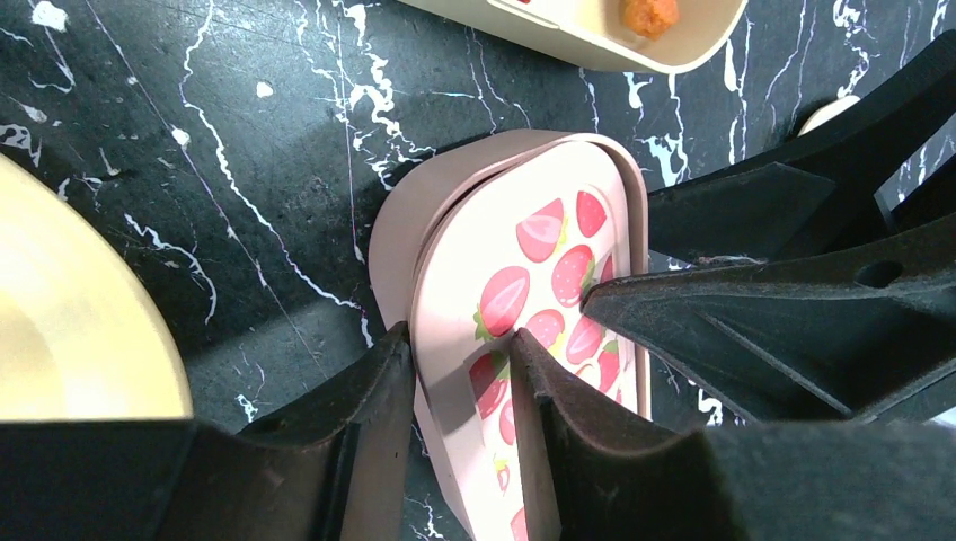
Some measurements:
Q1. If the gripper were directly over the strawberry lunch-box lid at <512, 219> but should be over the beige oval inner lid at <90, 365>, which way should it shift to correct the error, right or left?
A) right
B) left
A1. B

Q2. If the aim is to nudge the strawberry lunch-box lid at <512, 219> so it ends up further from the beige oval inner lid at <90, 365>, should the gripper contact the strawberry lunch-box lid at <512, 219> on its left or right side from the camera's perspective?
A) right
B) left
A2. B

